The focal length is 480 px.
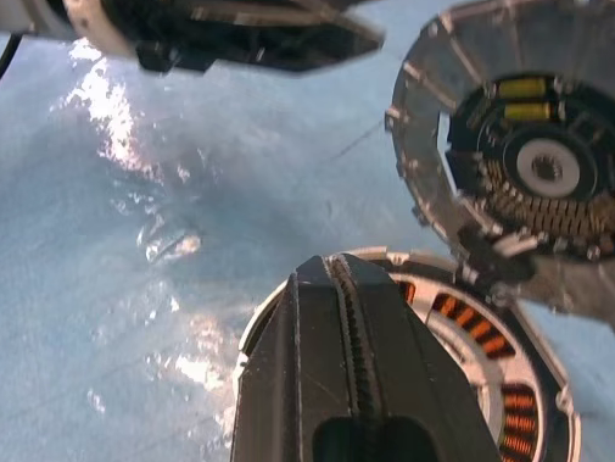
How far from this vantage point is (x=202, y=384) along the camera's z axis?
180 millimetres

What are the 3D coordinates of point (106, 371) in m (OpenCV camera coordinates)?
(-0.078, 0.054, 0.183)

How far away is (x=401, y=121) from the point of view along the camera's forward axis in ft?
0.473

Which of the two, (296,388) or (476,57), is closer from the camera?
(296,388)

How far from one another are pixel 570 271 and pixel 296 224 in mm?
125

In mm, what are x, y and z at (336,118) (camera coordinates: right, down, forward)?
(17, -66, 283)

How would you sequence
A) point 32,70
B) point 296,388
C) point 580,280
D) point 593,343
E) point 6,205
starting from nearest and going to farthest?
point 296,388, point 580,280, point 593,343, point 6,205, point 32,70

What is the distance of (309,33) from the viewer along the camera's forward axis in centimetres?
14.9

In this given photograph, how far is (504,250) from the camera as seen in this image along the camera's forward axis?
14.5 cm

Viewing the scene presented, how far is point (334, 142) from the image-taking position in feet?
0.885

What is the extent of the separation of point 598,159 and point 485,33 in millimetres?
39

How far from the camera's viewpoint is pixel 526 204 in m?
0.134

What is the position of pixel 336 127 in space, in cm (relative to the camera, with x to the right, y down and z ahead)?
(1.7, -6.0, 27.8)

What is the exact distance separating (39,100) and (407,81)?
27.7 centimetres

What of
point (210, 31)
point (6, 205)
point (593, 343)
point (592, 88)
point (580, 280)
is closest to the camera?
point (592, 88)

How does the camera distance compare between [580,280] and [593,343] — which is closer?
[580,280]

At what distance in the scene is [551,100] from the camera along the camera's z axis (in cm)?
11.2

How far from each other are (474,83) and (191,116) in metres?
0.206

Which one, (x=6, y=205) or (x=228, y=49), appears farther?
(x=6, y=205)

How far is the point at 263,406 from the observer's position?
6.4 centimetres

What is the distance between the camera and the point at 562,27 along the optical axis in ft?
0.333

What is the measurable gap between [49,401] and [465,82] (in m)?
0.178

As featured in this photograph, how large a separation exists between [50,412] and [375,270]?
0.147m
